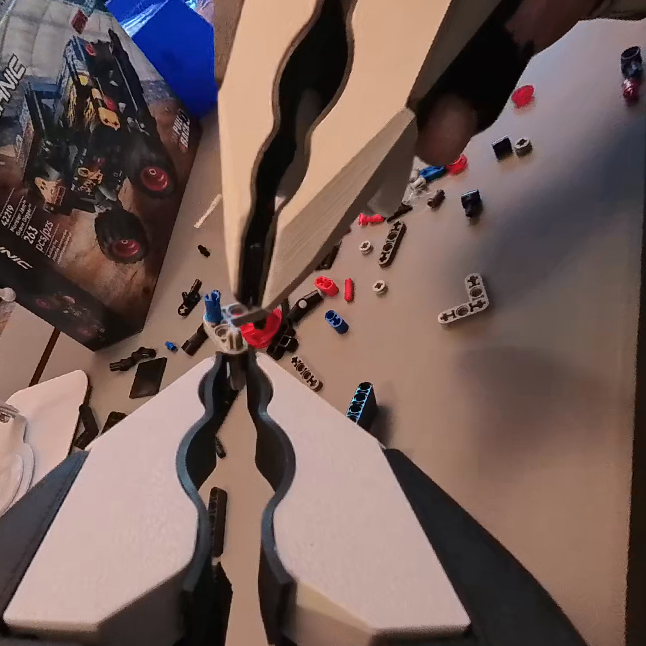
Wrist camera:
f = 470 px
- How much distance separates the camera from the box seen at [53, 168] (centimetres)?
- ~35.7 cm
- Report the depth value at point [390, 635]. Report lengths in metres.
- ~0.058 m
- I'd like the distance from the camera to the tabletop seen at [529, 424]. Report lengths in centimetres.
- ~20.9 cm
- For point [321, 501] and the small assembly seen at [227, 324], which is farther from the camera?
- the small assembly seen at [227, 324]
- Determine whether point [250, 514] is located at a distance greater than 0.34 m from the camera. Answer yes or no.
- no
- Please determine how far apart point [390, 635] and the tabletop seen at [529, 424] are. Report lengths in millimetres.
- ~167 mm
